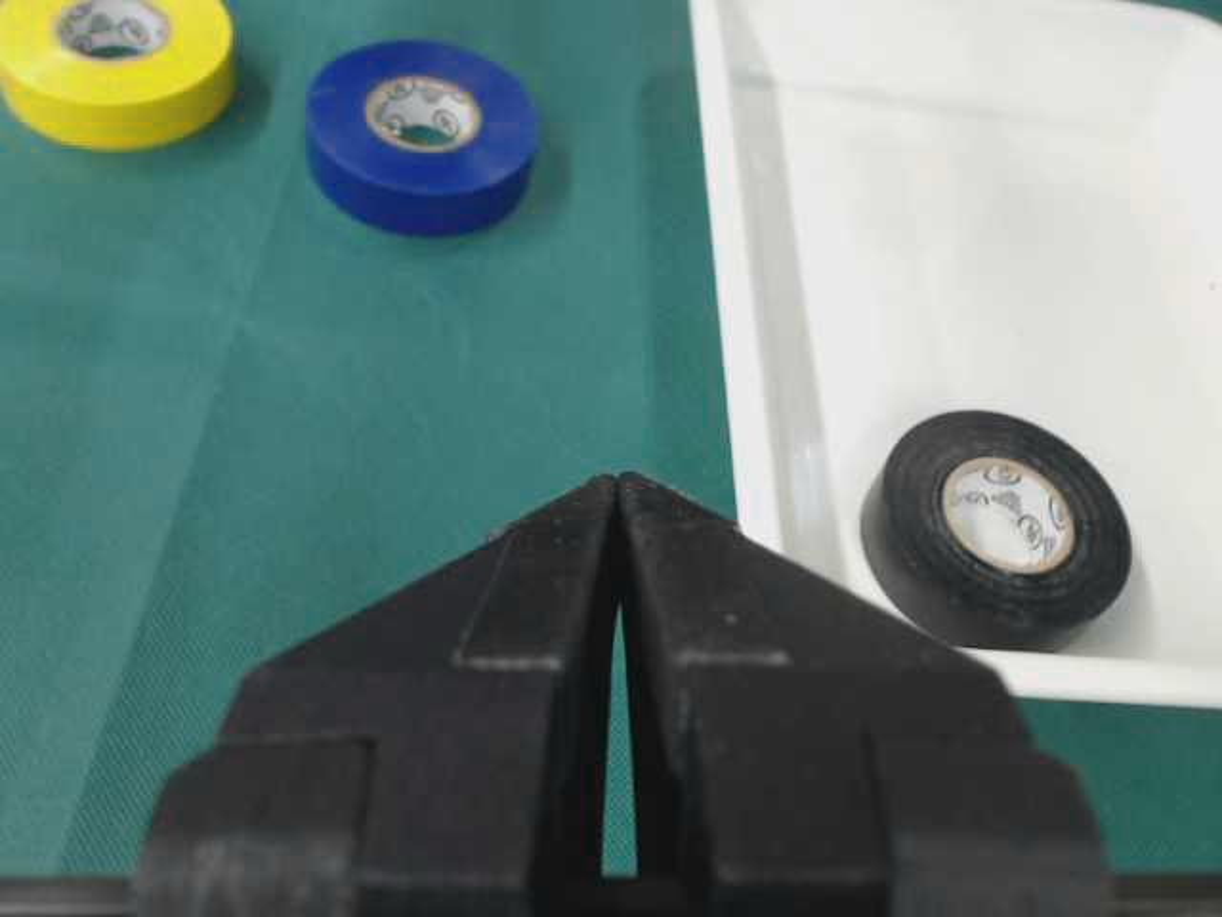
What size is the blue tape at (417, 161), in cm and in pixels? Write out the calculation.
Physical size: about 7.0 cm
Opposite edges: (310, 138), (537, 138)
Size in pixels = 537 - 310 = 227 px
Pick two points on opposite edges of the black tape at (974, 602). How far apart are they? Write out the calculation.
Physical size: about 6.5 cm
Opposite edges: (879, 477), (1115, 595)
Size in pixels = sqrt((1115 - 879)^2 + (595 - 477)^2) = 264 px
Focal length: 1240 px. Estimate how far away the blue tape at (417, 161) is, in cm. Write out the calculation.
Depth = focal length * physical size / size in pixels = 1240 * 7.0 / 227 = 38.2 cm
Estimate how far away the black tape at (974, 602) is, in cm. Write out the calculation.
Depth = focal length * physical size / size in pixels = 1240 * 6.5 / 264 = 30.5 cm
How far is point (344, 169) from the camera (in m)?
0.36
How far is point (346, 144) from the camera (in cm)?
36.9
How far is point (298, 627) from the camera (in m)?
0.29
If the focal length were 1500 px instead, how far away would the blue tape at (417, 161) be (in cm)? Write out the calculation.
Depth = focal length * physical size / size in pixels = 1500 * 7.0 / 227 = 46.3 cm
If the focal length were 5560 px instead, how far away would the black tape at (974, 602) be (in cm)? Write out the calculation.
Depth = focal length * physical size / size in pixels = 5560 * 6.5 / 264 = 136.9 cm
